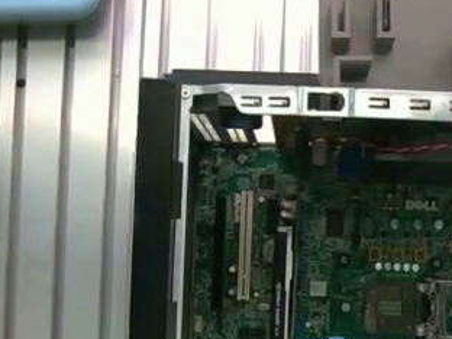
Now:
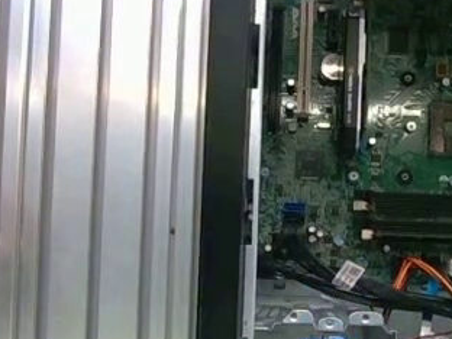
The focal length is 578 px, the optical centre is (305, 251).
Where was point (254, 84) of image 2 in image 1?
out of view
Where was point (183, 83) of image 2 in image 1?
hidden
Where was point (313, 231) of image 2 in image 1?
out of view
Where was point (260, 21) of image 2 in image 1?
[177, 298]
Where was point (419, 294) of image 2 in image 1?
out of view
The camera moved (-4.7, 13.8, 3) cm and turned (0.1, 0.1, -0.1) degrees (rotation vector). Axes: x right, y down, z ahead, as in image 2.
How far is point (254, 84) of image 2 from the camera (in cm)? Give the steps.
Same point in image 1: out of view, so can't triangulate
Estimated depth ≈ 28.0 cm
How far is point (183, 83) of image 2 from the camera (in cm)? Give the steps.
Same point in image 1: hidden, so can't triangulate
Estimated depth ≈ 45.0 cm
